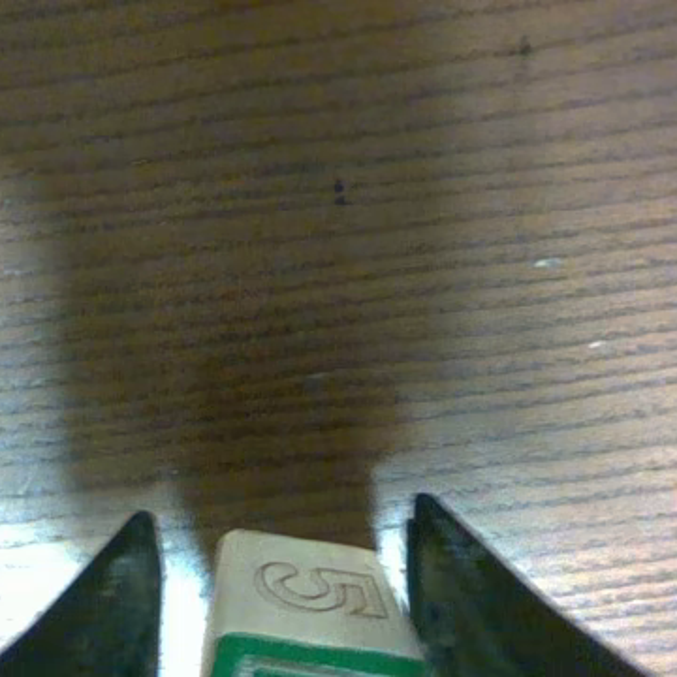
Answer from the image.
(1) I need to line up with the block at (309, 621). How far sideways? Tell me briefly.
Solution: Best guess: 0.6 cm right.
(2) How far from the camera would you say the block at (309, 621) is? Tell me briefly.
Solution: Estimated at 8.0 cm.
